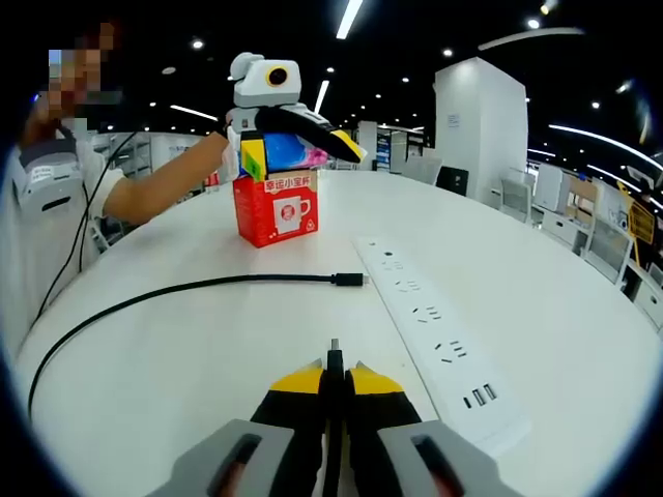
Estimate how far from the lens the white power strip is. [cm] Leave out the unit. 10.9
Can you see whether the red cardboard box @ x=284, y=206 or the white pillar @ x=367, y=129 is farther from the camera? white pillar
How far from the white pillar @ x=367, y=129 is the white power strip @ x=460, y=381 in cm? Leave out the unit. 653.6
